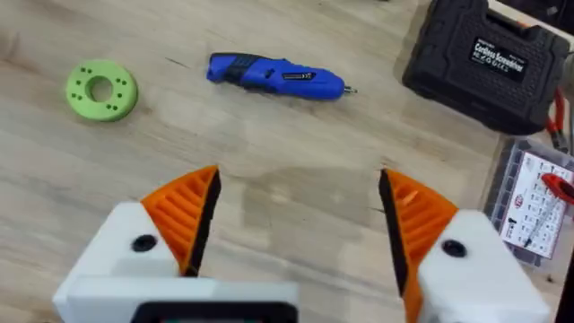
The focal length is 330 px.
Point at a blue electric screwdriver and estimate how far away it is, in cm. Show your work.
Position in the image: (256, 72)
Endpoints: (209, 65), (351, 87)
Span in pixels = √((351 − 209)² + (87 − 65)²) = 144 px
True span ≈ 22.2 cm
Distance from the camera = focal length × true span ÷ span in pixels = 330 × 22.2 ÷ 144 = 50.9 cm
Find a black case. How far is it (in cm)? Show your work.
Position in the image: (500, 93)
Endpoints: (419, 31), (553, 94)
Span in pixels = √((553 − 419)² + (94 − 31)²) = 148 px
True span ≈ 22.8 cm
Distance from the camera = focal length × true span ÷ span in pixels = 330 × 22.8 ÷ 148 = 50.8 cm
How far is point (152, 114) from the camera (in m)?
0.490
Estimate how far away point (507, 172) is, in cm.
53.3
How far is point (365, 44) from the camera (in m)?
0.541
